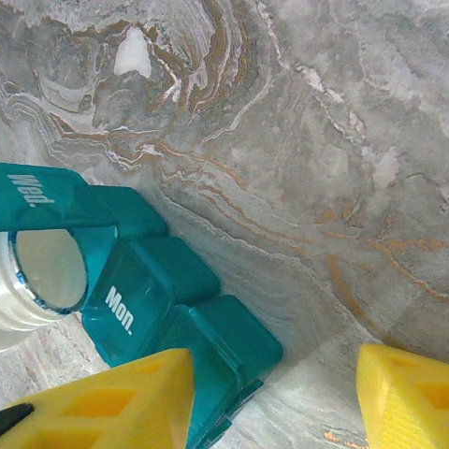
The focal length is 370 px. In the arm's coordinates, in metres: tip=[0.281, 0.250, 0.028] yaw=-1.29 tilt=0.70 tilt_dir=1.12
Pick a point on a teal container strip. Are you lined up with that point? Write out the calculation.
Teal container strip: pixel (173, 323)
Where the gripper would land, going straight down: (301, 348)
Offset right in the image ≈ -0.028 m
Offset up in the image ≈ 0.009 m
Image right, in the arm's axes = (cos(yaw), sin(yaw)) = (cos(-1.29), sin(-1.29)) = (0.277, -0.961)
Image up, in the arm's axes = (-sin(yaw), cos(yaw)) = (0.961, 0.277)
Move = offset right * image right + offset up * image up = -0.028 * (0.277, -0.961) + 0.009 * (0.961, 0.277) = (0.001, 0.029) m
Target = tip + move = (0.281, 0.250) + (0.001, 0.029) = (0.282, 0.279) m
Length of the move = sqrt(0.001^2 + 0.029^2) = 0.029 m
Lined up (within 0.02 m)? 0.029 >= 0.02, so no
